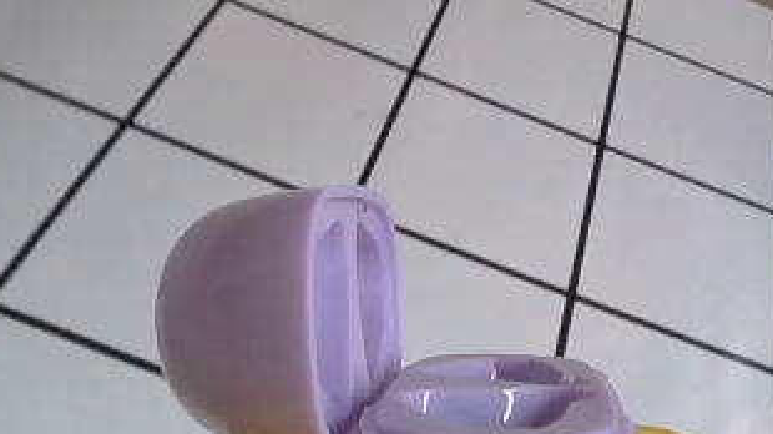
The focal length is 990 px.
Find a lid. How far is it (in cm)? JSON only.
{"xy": [278, 313], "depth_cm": 6.9}
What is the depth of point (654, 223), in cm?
46.2
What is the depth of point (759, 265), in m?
0.463
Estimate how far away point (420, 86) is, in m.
0.483
